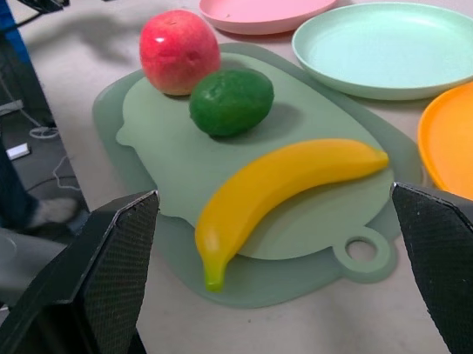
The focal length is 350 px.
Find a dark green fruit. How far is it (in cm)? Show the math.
Position in the image: (231, 101)
Edges: (190, 103), (272, 103)
Apparent size = 272 - 190 = 82 px
Physical size ≈ 6.6 cm
Depth = focal length × physical size / apparent size = 350 × 6.6 / 82 = 28.2 cm
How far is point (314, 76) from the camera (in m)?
0.338
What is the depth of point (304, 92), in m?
0.330
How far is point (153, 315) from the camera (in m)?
0.198
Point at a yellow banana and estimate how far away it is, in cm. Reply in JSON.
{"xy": [296, 167], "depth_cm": 22.7}
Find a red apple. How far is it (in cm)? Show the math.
Position in the image: (179, 45)
Edges: (146, 76), (206, 25)
Apparent size = √((206 - 146)² + (76 - 25)²) = 79 px
Physical size ≈ 7.5 cm
Depth = focal length × physical size / apparent size = 350 × 7.5 / 79 = 33.2 cm
